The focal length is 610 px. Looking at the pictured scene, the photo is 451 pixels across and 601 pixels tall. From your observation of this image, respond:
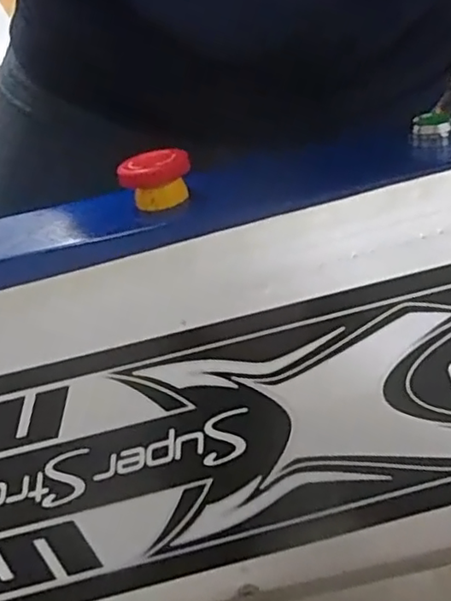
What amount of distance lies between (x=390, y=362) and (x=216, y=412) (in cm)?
7.5

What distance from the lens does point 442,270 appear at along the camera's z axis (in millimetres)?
267

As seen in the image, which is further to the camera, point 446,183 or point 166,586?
point 446,183

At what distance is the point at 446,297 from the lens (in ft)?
0.866

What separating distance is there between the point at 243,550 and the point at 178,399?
0.210ft

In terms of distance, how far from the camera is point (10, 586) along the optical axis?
24.3cm

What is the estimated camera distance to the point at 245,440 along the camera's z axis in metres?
0.252

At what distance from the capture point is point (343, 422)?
0.831ft

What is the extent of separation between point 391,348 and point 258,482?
3.04 inches

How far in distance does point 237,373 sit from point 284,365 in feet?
0.064

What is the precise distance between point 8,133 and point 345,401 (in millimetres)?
380

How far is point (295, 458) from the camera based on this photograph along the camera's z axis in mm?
250

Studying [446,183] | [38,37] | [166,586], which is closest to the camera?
[166,586]

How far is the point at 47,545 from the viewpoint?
24.6cm

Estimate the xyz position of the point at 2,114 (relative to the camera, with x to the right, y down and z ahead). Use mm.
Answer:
(-187, -156, 501)

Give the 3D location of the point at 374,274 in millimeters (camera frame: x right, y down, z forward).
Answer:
(63, -12, 266)

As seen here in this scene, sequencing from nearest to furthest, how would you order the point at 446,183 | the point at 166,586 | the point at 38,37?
the point at 166,586, the point at 446,183, the point at 38,37

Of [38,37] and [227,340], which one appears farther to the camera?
[38,37]

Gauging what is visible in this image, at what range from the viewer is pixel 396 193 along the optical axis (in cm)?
26.8

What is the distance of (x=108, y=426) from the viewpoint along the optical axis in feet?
0.838

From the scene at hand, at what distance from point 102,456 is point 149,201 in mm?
140

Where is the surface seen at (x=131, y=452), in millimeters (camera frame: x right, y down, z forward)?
(-39, 62, 253)
